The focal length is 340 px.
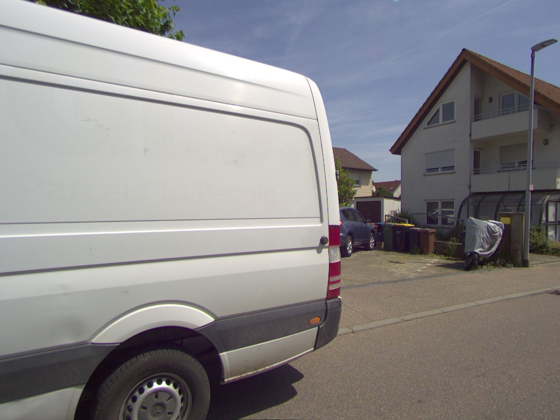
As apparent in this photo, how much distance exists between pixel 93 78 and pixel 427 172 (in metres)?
21.3

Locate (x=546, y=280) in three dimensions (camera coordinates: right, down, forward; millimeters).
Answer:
(6204, 1579, 8221)

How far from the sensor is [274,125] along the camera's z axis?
8.42 feet

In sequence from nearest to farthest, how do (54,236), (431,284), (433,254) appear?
1. (54,236)
2. (431,284)
3. (433,254)

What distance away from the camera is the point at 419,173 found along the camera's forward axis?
21.3 meters

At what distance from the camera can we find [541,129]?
17.2m

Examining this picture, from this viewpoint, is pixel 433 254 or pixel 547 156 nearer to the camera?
pixel 433 254

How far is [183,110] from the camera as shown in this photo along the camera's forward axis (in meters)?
2.20

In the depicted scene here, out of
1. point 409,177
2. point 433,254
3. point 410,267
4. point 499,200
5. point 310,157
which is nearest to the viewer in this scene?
point 310,157

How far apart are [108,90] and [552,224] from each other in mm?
19915

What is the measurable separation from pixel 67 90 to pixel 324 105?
175 centimetres

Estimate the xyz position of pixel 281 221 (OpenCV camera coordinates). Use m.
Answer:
(0.01, 0.08, 2.55)

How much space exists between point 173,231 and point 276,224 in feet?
2.47

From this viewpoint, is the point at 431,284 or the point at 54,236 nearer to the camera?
the point at 54,236

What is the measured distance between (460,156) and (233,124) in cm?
1974

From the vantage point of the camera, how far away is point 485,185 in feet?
59.1

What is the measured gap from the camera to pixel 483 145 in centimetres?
1944

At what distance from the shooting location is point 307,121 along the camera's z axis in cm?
275

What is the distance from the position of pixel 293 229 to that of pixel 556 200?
1895cm

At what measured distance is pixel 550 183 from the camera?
51.6 feet

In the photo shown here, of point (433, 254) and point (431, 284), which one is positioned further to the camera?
point (433, 254)

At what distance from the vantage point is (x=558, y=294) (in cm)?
690

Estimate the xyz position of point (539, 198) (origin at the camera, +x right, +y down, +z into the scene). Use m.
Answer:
(11.32, -0.48, 15.39)
